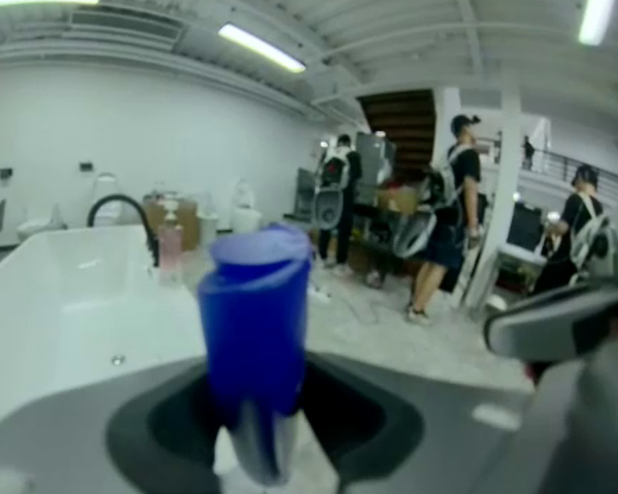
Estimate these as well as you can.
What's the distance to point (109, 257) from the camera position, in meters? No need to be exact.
Approx. 0.91 meters
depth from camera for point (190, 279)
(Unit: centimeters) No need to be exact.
Approx. 166 centimeters
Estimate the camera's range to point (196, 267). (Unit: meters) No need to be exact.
Approx. 1.92 meters
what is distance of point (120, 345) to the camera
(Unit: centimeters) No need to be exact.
Approx. 68 centimeters
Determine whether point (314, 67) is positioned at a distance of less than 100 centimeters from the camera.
No
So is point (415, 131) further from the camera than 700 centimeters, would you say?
No
